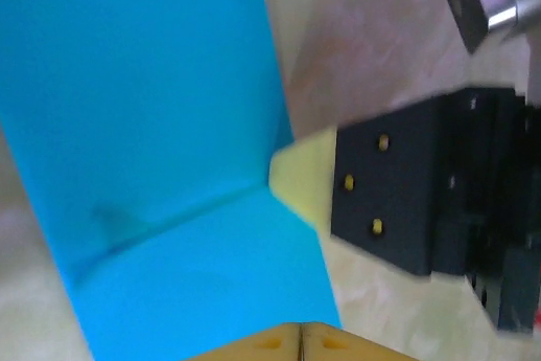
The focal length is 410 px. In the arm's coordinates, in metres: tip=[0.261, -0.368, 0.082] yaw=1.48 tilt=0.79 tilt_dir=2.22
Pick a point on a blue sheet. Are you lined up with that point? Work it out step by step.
Blue sheet: at (124, 51)
Where the gripper would land if lowered vertically: (191, 266)
Gap right in the picture: about -0.024 m
Gap up in the picture: about 0.074 m
Picture right, in the arm's axes = (cos(yaw), sin(yaw)) = (cos(1.48), sin(1.48)) = (0.091, 0.996)
Picture up, in the arm's axes = (-sin(yaw), cos(yaw)) = (-0.996, 0.091)
Move = gap right * picture right + gap up * picture up = -0.024 * (0.091, 0.996) + 0.074 * (-0.996, 0.091) = (-0.076, -0.017) m
Goal = tip + move = (0.261, -0.368) + (-0.076, -0.017) = (0.185, -0.385) m
Distance to move = sqrt((-0.076)^2 + (-0.017)^2) = 0.078 m
Lined up (within 0.02 m)? 0.078 >= 0.02, so no
